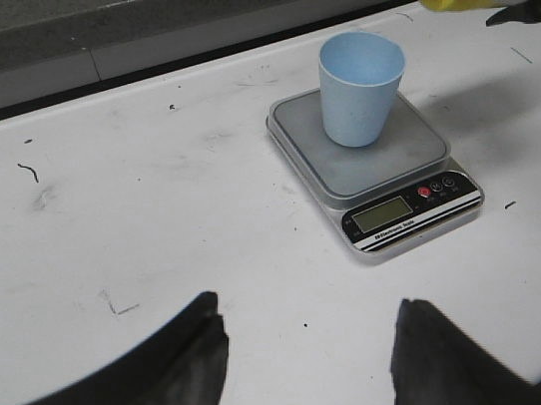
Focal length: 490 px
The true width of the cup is 2.6 inches.
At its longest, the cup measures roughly 3.9 inches.
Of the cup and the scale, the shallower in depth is the cup.
